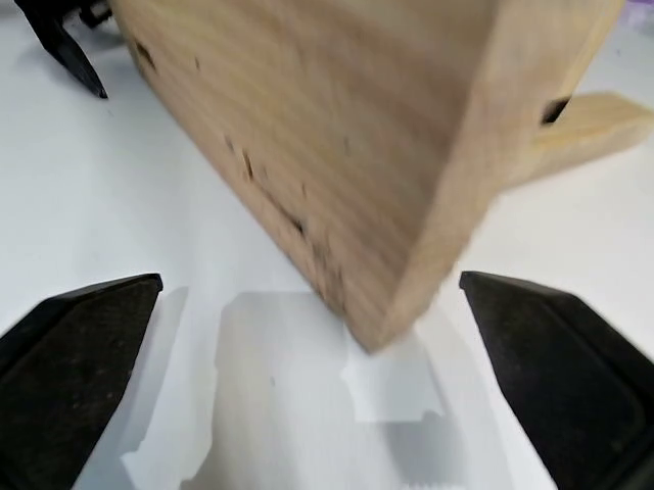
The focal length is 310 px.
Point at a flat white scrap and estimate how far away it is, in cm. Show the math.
Pixel: (387, 393)
Edge pixels: (346, 382), (429, 376)
Size in pixels = sqrt((429 - 346)^2 + (382 - 376)^2) = 83 px
Real size: about 3.1 cm
Depth = focal length * real size / size in pixels = 310 * 3.1 / 83 = 11.6 cm
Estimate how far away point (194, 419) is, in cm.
10.1
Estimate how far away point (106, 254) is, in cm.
13.5
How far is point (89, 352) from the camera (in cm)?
7.0
